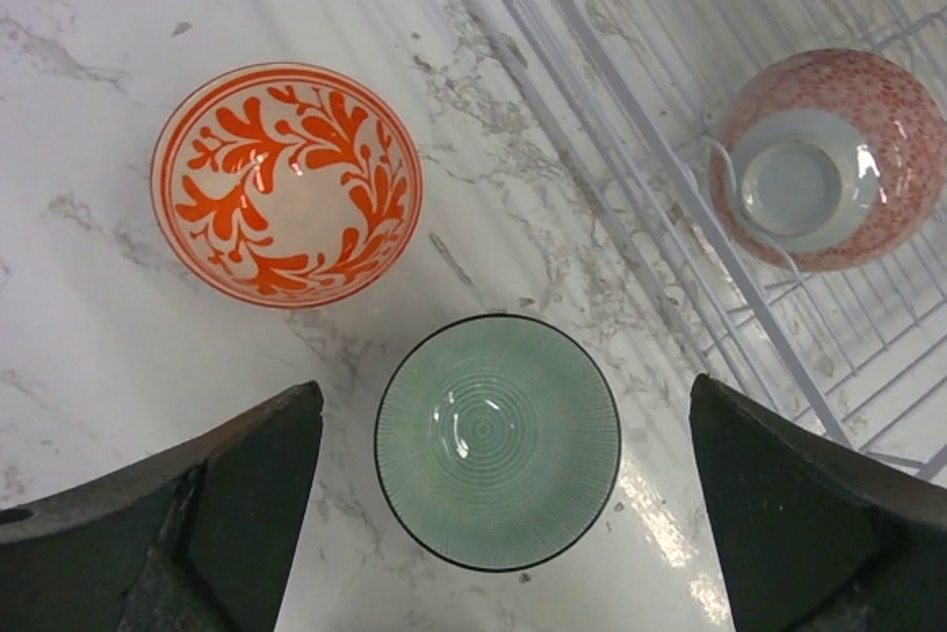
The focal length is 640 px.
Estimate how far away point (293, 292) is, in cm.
29.6
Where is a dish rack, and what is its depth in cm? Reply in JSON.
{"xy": [630, 28], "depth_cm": 41.1}
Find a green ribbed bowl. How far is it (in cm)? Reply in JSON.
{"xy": [496, 429], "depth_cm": 33.0}
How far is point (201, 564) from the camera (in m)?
0.092
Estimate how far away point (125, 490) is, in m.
0.086
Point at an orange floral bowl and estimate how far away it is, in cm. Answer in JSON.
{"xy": [285, 174], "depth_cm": 32.4}
